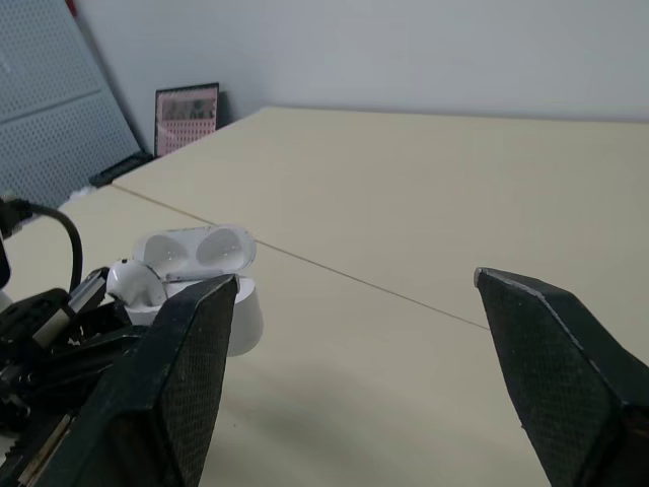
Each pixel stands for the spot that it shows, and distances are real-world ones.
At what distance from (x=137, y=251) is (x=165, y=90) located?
105.5cm

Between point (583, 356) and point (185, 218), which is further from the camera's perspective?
point (185, 218)

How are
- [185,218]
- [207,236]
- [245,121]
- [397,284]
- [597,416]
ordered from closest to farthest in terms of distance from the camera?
[597,416] → [207,236] → [397,284] → [185,218] → [245,121]

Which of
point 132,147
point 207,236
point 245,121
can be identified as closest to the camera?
point 207,236

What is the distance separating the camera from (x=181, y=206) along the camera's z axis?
54.7 centimetres

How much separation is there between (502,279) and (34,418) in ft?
0.559

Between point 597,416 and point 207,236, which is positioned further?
point 207,236

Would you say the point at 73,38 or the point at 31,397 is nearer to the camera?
the point at 31,397

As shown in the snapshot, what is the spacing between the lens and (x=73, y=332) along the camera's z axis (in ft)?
0.561

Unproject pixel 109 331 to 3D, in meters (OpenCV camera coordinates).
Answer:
(-0.099, 0.038, 0.178)

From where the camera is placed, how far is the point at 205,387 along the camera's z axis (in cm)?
7.6

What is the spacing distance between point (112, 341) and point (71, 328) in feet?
0.125

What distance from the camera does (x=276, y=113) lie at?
0.819m

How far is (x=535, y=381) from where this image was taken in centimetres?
7.4

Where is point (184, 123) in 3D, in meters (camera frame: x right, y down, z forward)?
(-0.362, -0.315, 0.996)

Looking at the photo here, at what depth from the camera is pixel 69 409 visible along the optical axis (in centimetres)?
15.0

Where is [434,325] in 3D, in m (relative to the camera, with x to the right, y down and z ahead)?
(0.079, 0.057, 0.291)

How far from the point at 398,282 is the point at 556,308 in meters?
0.266

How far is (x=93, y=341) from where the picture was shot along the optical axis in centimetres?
15.1

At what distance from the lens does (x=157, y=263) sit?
0.436 feet

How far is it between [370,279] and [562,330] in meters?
0.278

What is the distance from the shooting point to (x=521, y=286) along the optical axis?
0.081 m

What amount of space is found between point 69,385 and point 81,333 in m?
0.036
